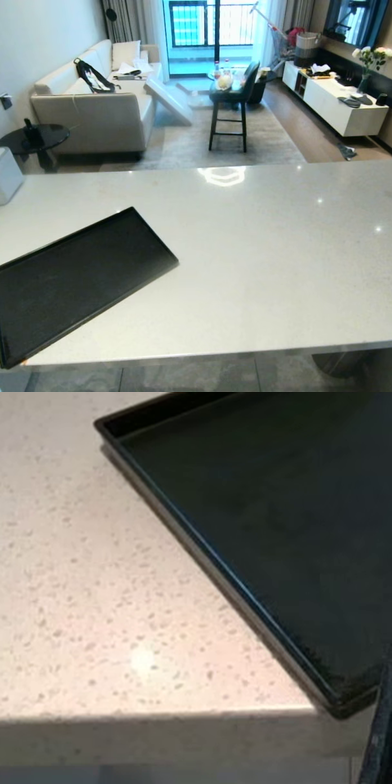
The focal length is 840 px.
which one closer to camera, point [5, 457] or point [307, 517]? point [307, 517]
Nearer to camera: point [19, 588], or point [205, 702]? point [205, 702]
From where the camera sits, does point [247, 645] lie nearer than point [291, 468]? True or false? true
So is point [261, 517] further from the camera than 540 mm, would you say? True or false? false
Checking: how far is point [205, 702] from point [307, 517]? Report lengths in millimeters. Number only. 116
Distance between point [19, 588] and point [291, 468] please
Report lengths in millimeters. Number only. 146
